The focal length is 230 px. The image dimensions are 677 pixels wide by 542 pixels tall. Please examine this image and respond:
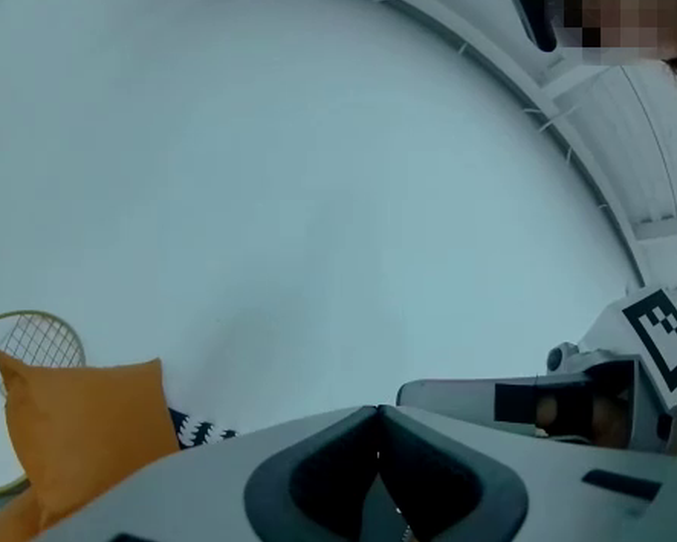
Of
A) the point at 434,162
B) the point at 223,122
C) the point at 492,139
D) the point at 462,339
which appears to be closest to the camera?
the point at 223,122

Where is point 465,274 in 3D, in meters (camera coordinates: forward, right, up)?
(0.820, 0.494, -0.005)

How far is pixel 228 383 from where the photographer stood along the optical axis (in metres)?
0.58

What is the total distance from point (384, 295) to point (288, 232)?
35.5cm

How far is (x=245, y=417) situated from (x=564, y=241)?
1868 mm

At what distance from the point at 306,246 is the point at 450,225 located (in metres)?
0.56

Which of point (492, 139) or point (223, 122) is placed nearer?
point (223, 122)

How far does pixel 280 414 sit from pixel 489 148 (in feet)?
4.78

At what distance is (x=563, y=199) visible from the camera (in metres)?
1.12

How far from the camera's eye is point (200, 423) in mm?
517

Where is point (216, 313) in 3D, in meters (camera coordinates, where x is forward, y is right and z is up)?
(0.608, -0.338, -0.111)

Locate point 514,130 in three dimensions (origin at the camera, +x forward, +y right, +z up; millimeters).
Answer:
(1064, 1021, 899)

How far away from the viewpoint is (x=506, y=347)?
81.9 cm

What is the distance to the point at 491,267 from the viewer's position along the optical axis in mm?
861

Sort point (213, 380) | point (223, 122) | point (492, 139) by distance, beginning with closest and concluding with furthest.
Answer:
point (213, 380) < point (223, 122) < point (492, 139)

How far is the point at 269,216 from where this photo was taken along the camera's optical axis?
26.93 inches

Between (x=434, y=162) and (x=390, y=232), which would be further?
(x=434, y=162)

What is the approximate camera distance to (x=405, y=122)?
2.825ft

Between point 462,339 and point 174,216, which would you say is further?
point 462,339

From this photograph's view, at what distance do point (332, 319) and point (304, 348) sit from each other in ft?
0.38

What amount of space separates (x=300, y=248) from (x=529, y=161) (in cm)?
143.4

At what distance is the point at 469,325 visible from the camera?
31.02 inches

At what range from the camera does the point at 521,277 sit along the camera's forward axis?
90.4 cm
